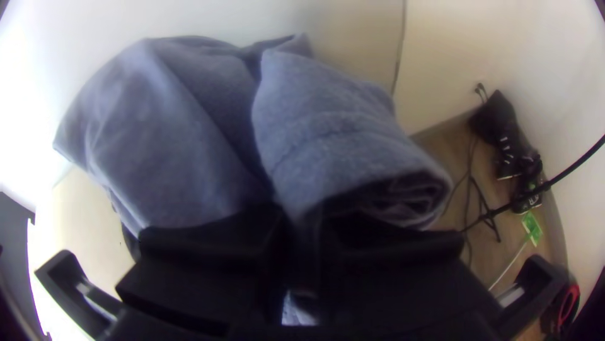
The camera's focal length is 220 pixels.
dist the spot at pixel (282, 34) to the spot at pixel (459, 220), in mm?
1124

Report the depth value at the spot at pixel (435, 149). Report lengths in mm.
1019

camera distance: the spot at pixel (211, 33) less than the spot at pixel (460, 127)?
yes

